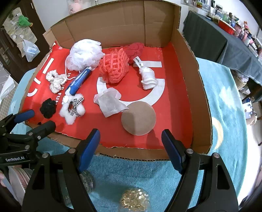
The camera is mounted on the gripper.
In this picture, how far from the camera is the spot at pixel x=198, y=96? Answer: About 0.106 m
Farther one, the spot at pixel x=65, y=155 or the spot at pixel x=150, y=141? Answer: The spot at pixel x=150, y=141
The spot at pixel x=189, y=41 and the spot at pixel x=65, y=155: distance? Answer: About 1.138 m
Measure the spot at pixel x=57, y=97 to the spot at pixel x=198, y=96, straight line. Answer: About 0.282 m
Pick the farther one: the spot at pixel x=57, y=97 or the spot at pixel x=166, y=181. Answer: The spot at pixel x=57, y=97
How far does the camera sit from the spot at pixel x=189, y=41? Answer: About 0.734 m
